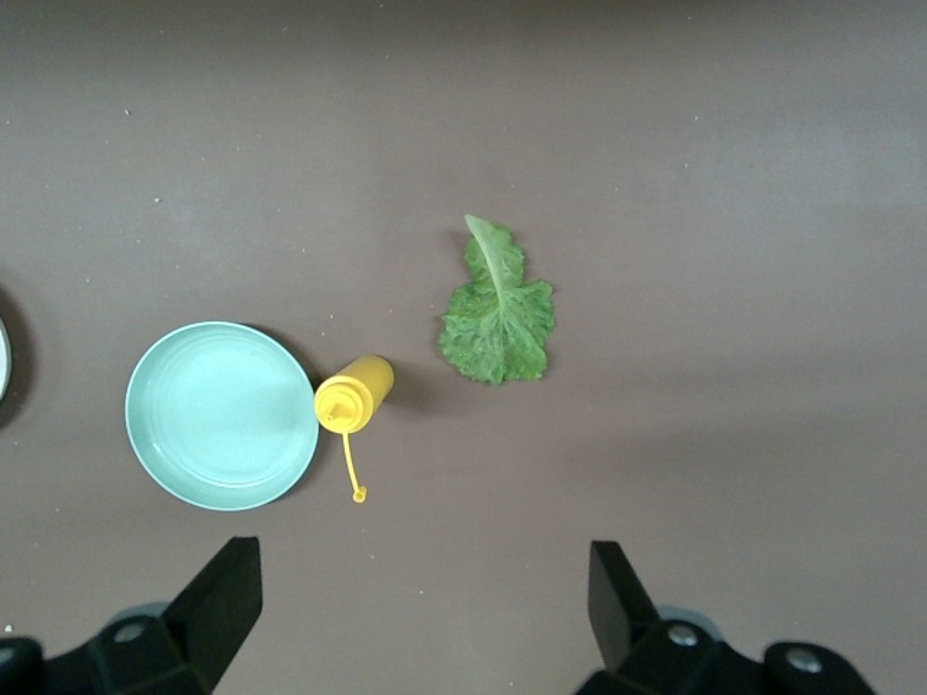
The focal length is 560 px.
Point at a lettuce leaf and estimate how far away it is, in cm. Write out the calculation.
Location: (500, 317)
Opposite edges: (485, 381), (517, 245)
Size in pixels = √((517 - 485)² + (381 - 245)²) = 140 px
Physical size ≈ 14.0 cm
Depth = focal length × physical size / size in pixels = 560 × 14.0 / 140 = 56.0 cm
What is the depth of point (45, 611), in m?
0.627
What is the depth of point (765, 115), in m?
0.547
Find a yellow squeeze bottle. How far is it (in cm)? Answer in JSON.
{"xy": [349, 397], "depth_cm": 43.1}
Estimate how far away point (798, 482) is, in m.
0.597
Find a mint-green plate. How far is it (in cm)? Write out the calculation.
Location: (220, 416)
Opposite edges: (205, 323), (236, 510)
Size in pixels = √((236 - 205)² + (510 - 323)²) = 190 px
Physical size ≈ 19.7 cm
Depth = focal length × physical size / size in pixels = 560 × 19.7 / 190 = 58.1 cm
